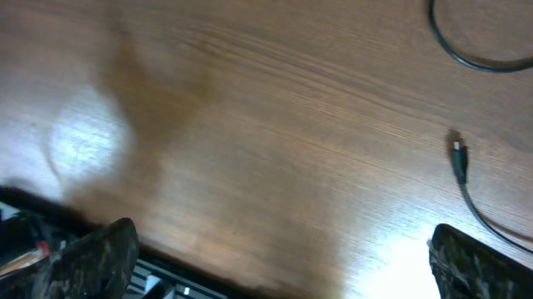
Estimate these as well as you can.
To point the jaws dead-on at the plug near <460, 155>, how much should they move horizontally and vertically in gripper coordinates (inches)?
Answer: 7.8 inches to the right, 3.8 inches down
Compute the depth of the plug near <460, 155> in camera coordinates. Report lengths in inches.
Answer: around 13.5 inches
